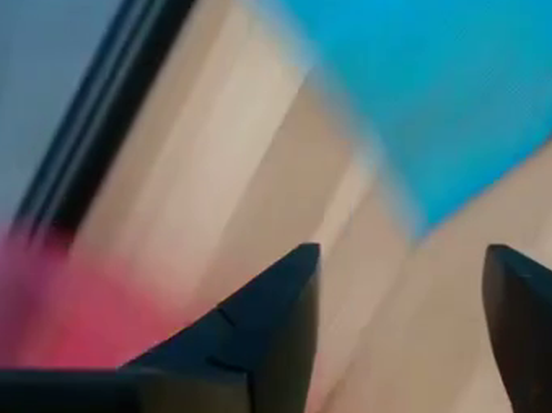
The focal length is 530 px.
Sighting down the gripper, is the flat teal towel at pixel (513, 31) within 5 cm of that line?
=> no
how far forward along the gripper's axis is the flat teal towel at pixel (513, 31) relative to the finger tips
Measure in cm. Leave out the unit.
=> 13.9
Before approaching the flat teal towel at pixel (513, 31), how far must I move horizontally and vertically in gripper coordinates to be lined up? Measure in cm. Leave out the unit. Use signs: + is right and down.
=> 5.8, -3.9
